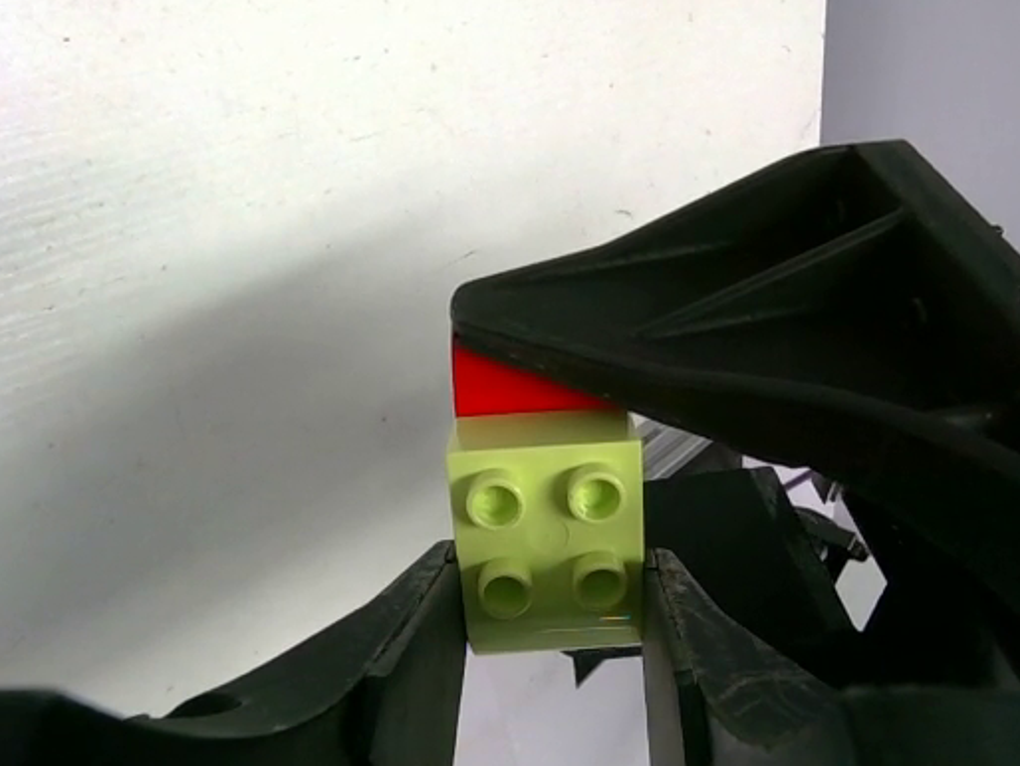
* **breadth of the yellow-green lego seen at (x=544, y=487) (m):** 0.032
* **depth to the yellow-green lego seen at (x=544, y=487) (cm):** 13.1
